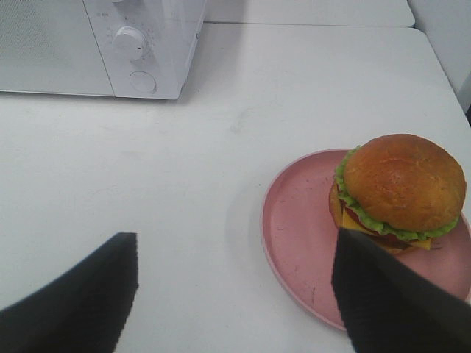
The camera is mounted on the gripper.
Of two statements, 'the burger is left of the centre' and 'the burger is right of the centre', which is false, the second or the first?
The first
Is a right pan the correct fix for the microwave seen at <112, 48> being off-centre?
No
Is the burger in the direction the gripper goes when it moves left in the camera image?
No
